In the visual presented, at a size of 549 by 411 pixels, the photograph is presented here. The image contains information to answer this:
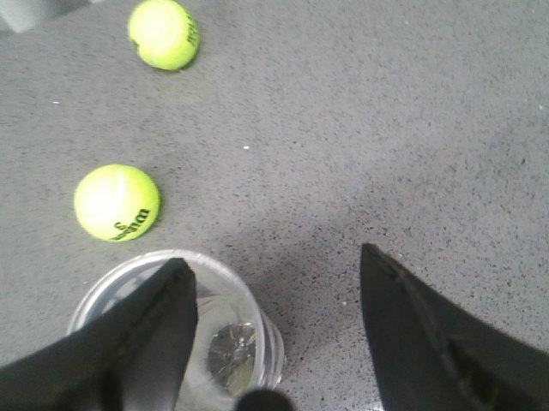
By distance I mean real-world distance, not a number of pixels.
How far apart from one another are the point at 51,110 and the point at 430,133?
39.7 cm

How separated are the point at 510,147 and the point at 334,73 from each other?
187 mm

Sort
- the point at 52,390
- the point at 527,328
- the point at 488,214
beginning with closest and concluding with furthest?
the point at 52,390, the point at 527,328, the point at 488,214

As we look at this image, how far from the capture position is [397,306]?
0.095 meters

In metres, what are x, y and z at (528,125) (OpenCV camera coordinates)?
(0.244, -0.059, 0.409)

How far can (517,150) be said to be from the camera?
1.313 feet

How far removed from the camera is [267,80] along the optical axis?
1.484 ft

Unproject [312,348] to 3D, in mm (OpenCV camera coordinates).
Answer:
(31, 134, 347)

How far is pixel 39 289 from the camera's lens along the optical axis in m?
0.382

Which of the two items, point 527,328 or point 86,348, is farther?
point 527,328

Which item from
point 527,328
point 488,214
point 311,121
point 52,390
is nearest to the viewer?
point 52,390

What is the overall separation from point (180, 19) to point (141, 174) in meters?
0.165

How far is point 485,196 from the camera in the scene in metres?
0.386

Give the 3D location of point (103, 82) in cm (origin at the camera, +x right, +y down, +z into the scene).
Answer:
(-18.9, -11.5, 46.7)

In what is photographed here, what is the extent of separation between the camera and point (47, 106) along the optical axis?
459mm

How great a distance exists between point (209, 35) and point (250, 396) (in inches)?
18.41

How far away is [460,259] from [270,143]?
0.204m

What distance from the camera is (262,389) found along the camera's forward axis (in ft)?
0.223

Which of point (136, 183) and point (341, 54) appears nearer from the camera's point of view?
point (136, 183)

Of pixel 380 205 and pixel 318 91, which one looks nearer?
pixel 380 205

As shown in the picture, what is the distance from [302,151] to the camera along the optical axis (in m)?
0.417

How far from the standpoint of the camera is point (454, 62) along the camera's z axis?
1.452ft
